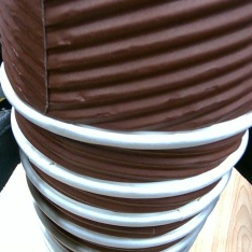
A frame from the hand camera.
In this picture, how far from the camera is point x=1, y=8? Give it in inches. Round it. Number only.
2
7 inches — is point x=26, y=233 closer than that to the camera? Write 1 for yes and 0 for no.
0
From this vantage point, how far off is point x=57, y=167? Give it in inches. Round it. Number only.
2
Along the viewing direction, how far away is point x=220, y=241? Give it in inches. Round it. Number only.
13
